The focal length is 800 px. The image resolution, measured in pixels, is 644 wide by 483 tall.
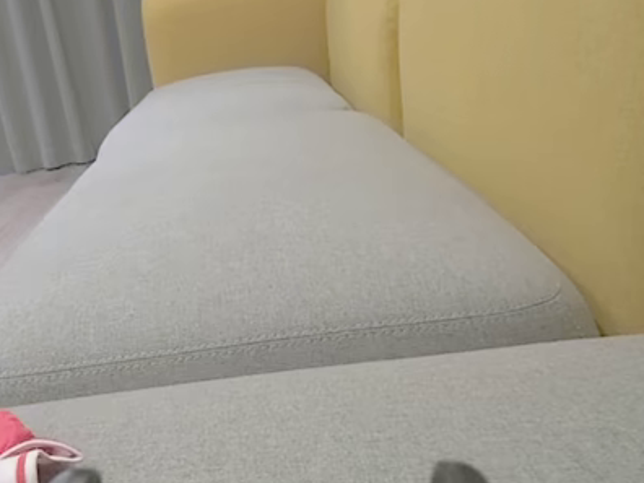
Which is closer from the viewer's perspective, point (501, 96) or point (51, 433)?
point (51, 433)

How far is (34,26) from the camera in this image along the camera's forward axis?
3.68m

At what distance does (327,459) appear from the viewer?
337 millimetres

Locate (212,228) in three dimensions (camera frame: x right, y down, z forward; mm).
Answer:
(-107, -12, 792)

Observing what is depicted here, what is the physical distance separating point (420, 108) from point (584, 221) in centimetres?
77.8

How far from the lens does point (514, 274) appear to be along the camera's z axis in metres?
0.68

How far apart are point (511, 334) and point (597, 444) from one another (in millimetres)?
290

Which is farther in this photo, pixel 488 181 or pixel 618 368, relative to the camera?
pixel 488 181

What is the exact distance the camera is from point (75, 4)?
12.101ft

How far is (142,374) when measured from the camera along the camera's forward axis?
1.962 ft

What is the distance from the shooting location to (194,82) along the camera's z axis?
2.67m

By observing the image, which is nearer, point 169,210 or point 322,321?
point 322,321

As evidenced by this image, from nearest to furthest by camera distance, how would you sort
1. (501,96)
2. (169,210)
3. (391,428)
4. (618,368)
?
(391,428) → (618,368) → (169,210) → (501,96)

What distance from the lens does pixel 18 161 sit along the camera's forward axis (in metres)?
3.79

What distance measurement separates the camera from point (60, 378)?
58.9cm

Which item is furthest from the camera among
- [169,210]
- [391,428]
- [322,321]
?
[169,210]

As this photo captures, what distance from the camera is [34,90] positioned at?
3.72 meters

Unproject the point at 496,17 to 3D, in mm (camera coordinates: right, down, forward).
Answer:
(195, -246, 1003)

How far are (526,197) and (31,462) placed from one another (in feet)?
2.28

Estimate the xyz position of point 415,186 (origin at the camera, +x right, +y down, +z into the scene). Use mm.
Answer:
(101, -57, 930)

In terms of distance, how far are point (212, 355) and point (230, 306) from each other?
0.158 feet

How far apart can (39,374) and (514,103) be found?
59.7cm

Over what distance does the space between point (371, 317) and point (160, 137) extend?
0.97m
